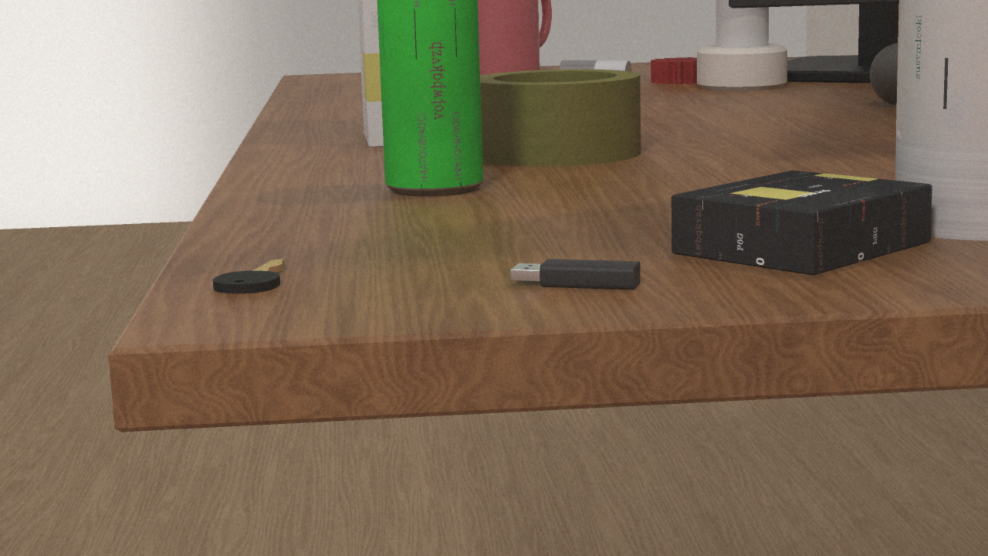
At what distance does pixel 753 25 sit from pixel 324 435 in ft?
6.369

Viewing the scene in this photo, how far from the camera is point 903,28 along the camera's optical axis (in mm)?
696

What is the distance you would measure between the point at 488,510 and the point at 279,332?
2.168 meters

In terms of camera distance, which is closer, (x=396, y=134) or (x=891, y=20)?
(x=396, y=134)

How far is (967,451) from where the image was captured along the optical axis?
9.576ft

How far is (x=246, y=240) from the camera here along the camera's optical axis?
2.406ft

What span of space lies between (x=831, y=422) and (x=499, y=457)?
0.666 m

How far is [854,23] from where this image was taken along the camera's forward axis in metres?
6.318

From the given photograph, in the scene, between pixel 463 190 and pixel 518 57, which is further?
pixel 518 57

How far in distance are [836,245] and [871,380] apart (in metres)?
0.082

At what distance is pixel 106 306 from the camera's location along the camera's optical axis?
4.303 meters

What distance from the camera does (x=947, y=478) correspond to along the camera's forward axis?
2.780 m

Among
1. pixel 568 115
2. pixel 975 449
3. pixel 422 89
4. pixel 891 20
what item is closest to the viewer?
pixel 422 89

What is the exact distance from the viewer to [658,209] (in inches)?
30.79

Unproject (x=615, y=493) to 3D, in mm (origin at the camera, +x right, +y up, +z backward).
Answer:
(210, -372, -2753)

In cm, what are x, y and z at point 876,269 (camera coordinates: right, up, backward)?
(15.1, 0.3, -63.1)

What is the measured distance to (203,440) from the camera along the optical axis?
10.230ft

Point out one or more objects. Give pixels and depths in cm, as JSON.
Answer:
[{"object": "box", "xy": [801, 221], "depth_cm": 62.3}, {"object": "gear", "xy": [674, 70], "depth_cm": 141.7}]
